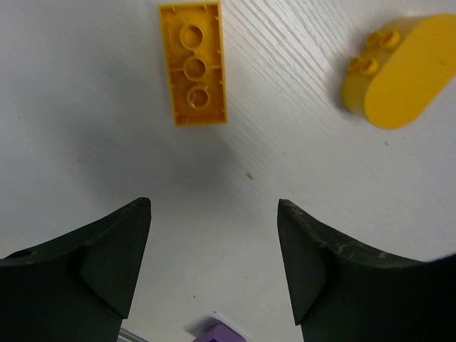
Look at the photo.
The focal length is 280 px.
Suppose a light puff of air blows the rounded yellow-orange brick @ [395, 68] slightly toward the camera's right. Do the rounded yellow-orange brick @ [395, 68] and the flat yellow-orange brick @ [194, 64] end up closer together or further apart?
further apart
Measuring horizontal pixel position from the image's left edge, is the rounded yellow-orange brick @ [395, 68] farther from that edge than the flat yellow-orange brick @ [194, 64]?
yes
